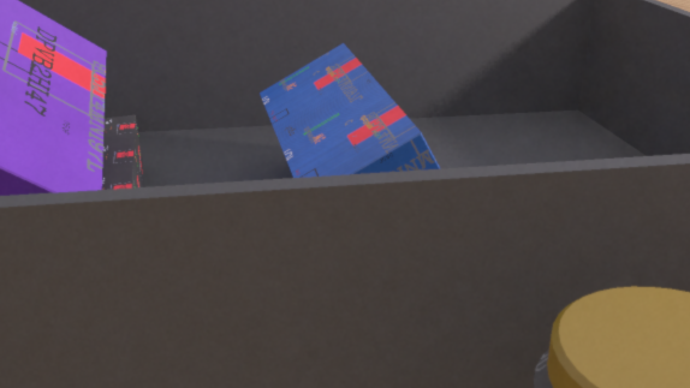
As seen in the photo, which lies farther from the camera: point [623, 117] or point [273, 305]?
Point [623, 117] lies farther out.
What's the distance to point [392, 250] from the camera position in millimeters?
Point [392, 250] sits about 324 mm away.
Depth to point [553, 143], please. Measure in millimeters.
Approximately 684 mm.
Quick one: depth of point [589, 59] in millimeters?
Around 739 mm.
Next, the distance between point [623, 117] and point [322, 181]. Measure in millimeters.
Somewhere around 456 mm.
